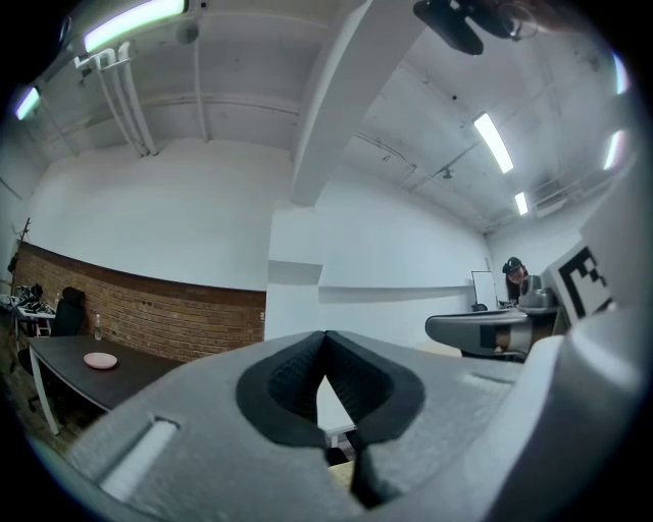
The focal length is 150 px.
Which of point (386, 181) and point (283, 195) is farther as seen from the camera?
point (386, 181)

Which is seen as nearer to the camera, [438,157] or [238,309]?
[238,309]

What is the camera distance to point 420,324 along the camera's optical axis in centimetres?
177.8

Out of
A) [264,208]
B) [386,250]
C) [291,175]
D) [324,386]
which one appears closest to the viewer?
[324,386]

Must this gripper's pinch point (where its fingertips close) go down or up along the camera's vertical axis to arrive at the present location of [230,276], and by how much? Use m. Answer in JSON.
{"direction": "down", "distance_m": 0.108}

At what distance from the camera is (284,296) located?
3.750 feet

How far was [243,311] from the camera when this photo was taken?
3.804 feet

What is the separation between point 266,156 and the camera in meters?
1.532

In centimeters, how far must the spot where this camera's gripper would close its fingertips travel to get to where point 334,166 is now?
101.3

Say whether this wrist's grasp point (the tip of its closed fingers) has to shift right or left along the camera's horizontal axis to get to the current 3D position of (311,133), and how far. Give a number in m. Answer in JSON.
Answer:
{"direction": "left", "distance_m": 0.087}

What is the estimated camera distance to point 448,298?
2.172 metres

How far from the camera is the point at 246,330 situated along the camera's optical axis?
44.28 inches

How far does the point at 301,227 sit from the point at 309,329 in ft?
2.662

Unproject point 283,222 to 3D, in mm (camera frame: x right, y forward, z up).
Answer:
(-336, 1141, 262)

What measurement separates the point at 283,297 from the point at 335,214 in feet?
3.280

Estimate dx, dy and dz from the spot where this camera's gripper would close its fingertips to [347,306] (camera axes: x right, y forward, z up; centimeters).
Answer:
(19.6, 136.3, -44.0)

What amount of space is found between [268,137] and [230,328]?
6.734ft

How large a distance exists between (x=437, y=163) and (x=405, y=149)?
654 mm

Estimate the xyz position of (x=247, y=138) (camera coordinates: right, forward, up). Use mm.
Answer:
(-943, 1436, 1414)

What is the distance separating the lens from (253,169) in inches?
56.01

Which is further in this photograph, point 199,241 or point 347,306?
point 347,306

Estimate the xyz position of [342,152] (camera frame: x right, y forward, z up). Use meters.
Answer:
(0.090, 0.795, 0.612)

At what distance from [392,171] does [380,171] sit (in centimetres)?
19.0

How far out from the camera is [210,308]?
106.1 cm

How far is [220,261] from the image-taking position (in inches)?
43.57

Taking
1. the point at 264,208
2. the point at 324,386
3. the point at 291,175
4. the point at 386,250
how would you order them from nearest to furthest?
the point at 324,386 → the point at 264,208 → the point at 291,175 → the point at 386,250

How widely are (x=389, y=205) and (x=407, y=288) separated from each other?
3.806 feet
